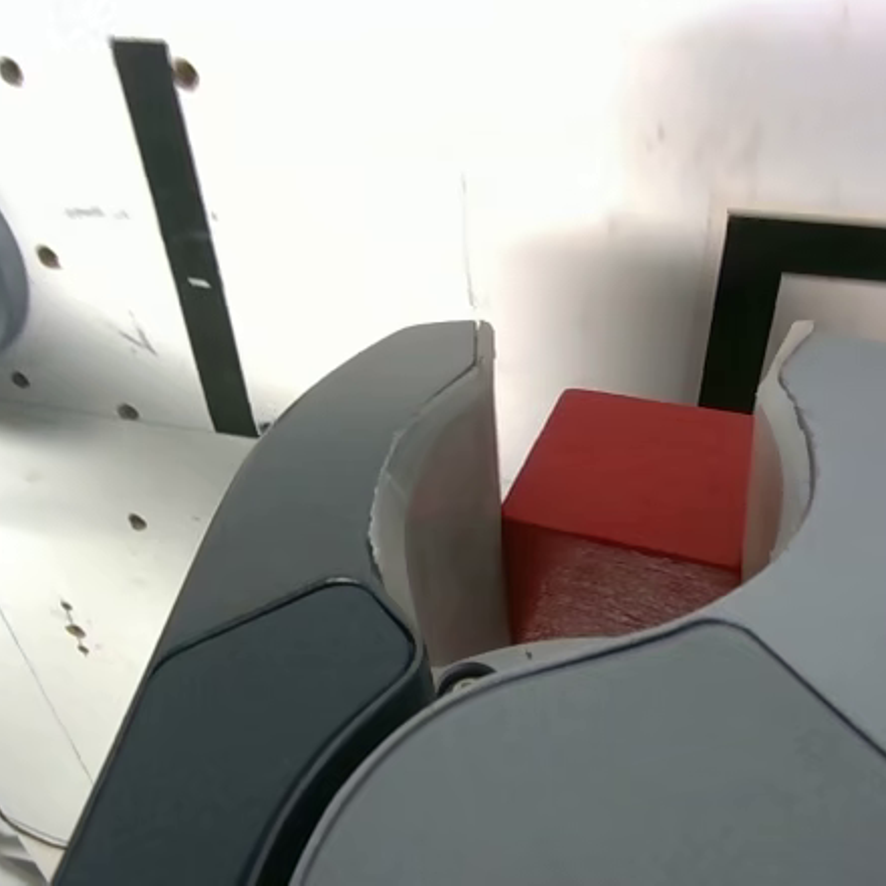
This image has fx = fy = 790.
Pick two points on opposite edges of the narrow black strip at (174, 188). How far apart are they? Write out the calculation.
Real size ≈ 14.7 cm
Opposite edges: (138, 41), (236, 434)
Apparent size = √((236 - 138)² + (434 - 41)²) = 405 px
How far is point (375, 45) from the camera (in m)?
0.223
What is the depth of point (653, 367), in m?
0.260
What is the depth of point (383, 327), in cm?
27.6
